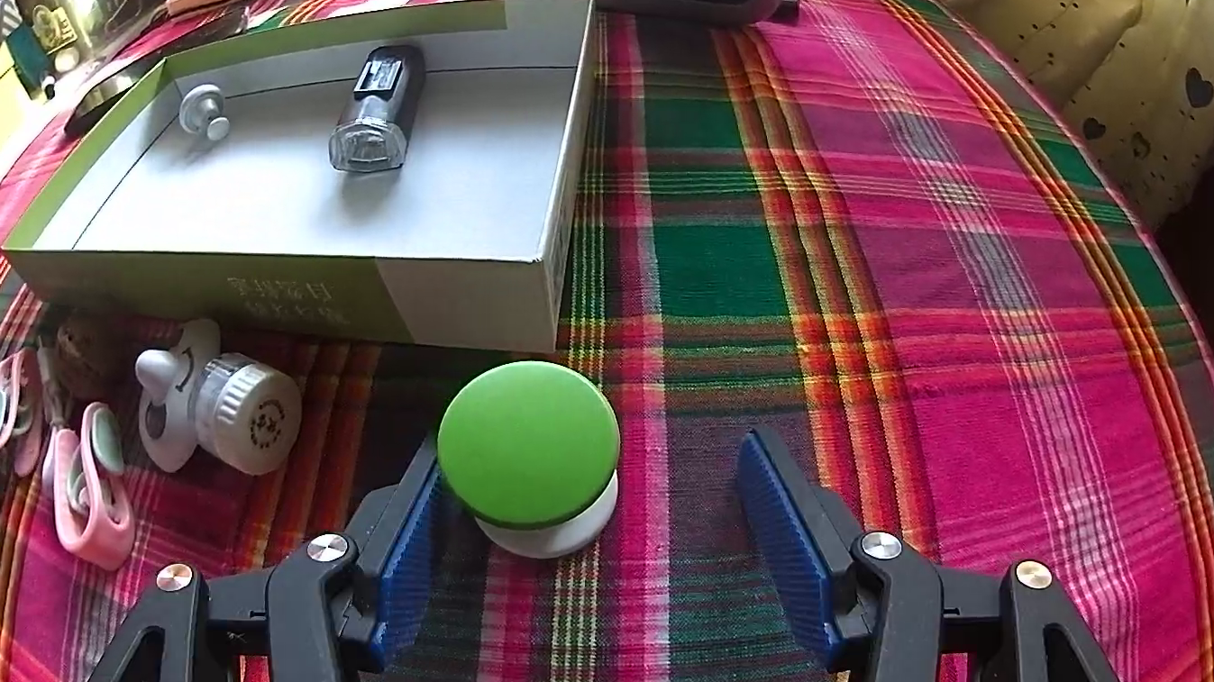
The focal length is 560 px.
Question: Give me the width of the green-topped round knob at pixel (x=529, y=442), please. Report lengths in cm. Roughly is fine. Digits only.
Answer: 3

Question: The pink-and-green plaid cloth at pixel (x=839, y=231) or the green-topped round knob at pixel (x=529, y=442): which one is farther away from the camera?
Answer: pink-and-green plaid cloth

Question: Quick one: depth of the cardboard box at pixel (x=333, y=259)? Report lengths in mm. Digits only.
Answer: 115

